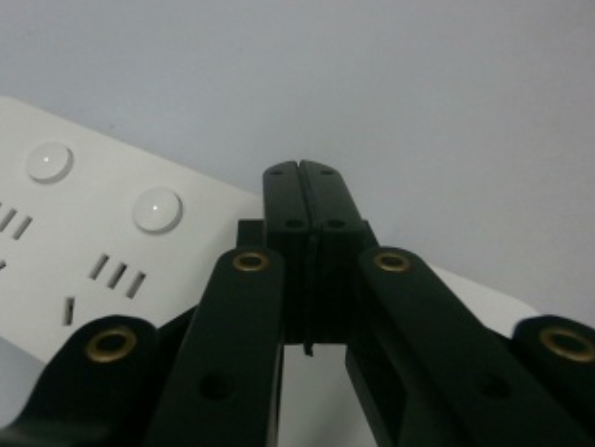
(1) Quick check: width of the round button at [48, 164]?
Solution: Around 1.5 cm.
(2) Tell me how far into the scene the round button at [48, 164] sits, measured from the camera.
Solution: Around 13.3 cm.
